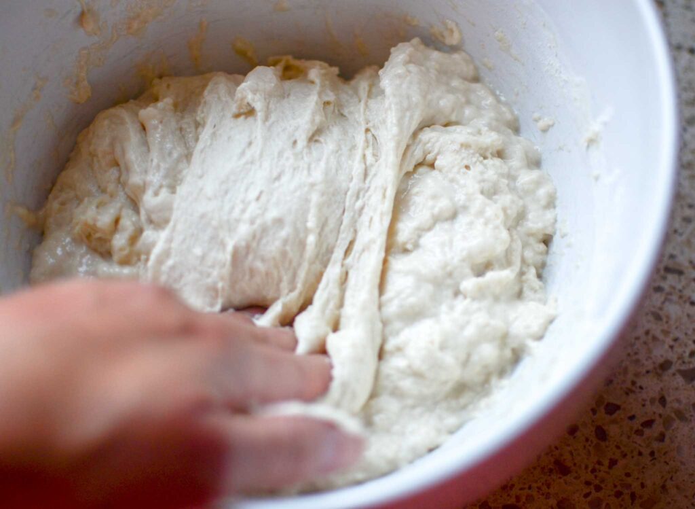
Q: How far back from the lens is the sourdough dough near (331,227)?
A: 42.9 centimeters
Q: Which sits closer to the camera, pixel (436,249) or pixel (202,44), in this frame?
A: pixel (436,249)
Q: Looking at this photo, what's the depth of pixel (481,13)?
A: 45.6 centimeters
